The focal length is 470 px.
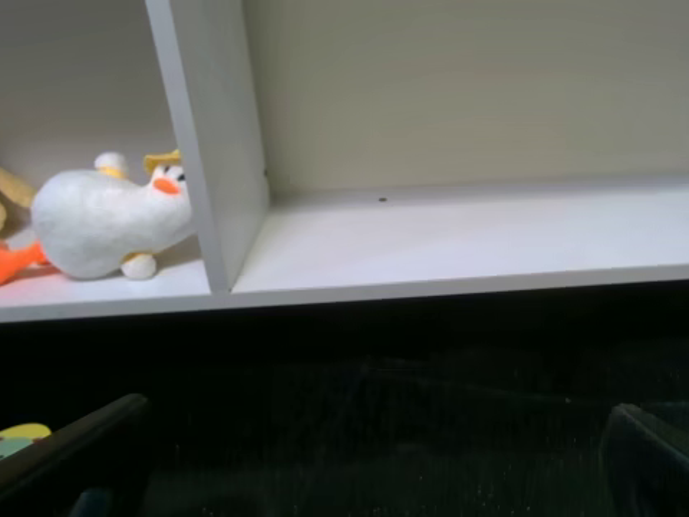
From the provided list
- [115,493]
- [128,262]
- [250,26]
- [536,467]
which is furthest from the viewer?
[250,26]

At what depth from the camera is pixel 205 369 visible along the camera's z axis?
15.52 inches

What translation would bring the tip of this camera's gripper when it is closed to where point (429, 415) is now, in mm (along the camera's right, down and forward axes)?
(52, 79, 225)

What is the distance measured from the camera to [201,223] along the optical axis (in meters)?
0.303

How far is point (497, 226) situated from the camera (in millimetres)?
386

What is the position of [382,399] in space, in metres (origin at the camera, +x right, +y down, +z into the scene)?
(0.029, 0.104, 0.343)

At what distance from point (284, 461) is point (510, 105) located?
0.368 meters

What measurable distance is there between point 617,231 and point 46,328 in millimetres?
527

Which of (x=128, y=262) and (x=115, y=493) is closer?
(x=115, y=493)

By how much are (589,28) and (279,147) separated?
1.006ft

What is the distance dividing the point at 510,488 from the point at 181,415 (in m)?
0.232

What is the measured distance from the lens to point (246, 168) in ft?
1.252

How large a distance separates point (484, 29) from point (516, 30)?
0.029 metres

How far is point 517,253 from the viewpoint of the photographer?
0.339 metres

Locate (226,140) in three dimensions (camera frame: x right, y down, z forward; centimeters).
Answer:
(-8.2, -8.3, 33.5)

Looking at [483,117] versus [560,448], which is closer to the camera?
[560,448]

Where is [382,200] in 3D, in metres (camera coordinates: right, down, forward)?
(0.038, -0.056, 0.455)

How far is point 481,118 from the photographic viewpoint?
1.472 feet

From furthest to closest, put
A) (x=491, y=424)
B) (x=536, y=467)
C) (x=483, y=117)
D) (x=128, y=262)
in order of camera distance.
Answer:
(x=483, y=117) → (x=128, y=262) → (x=491, y=424) → (x=536, y=467)

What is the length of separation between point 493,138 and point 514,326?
0.187m

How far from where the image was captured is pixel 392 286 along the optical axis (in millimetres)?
316

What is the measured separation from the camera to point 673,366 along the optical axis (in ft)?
1.116

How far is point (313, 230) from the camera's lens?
1.319ft

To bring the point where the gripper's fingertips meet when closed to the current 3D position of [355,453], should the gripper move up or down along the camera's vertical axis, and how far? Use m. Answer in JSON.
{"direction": "down", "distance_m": 0.095}

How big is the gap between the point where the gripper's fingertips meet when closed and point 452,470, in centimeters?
21.7

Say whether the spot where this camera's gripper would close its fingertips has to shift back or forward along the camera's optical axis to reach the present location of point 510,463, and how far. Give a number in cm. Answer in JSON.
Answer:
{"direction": "forward", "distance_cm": 18.3}

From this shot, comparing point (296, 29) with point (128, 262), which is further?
point (296, 29)
